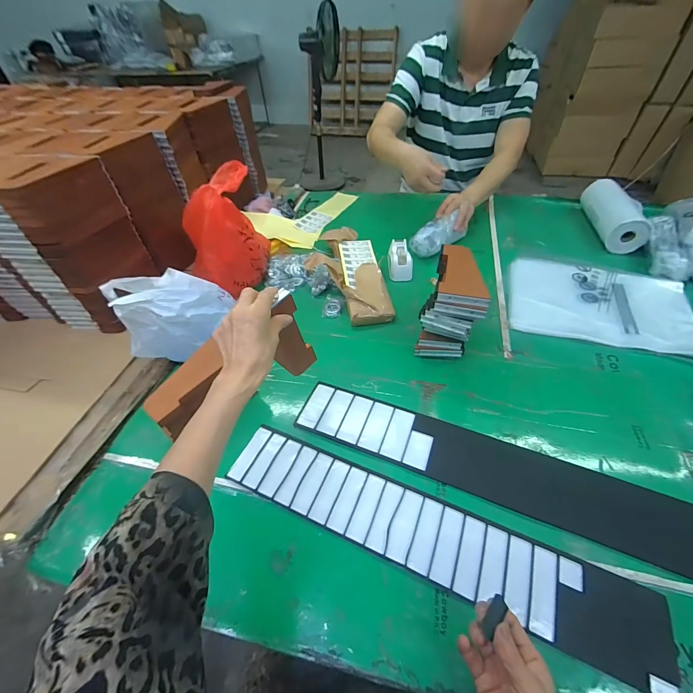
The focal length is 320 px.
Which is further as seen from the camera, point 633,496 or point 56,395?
point 56,395

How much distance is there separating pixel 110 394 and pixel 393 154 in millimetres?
833

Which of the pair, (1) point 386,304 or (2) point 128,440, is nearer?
(2) point 128,440

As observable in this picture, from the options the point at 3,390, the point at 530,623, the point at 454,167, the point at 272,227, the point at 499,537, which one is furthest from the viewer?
the point at 454,167

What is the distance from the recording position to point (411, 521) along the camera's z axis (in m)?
0.432

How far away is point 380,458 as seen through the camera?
0.490 metres

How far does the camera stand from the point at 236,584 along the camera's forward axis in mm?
395

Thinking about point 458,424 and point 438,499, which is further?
point 458,424

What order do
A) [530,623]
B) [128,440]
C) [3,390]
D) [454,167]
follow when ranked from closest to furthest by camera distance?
[530,623], [128,440], [3,390], [454,167]

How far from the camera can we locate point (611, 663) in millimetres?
334

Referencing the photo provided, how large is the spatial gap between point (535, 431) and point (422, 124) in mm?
1040

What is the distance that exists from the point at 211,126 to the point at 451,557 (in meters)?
1.123

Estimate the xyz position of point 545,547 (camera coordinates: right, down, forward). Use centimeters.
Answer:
(25.4, 25.7, 40.3)

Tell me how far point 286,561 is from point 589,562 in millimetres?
376

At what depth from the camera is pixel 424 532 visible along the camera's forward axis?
16.62 inches

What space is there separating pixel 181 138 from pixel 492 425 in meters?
0.984

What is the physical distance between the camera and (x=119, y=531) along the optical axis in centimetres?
22.4

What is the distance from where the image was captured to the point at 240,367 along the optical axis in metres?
0.324

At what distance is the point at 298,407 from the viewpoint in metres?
0.563

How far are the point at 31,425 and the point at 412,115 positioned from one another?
4.267 feet

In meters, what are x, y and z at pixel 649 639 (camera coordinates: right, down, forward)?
(0.330, 0.319, 0.342)

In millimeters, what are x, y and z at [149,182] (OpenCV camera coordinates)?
(-452, -377, 736)

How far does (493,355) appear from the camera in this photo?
63.2 centimetres
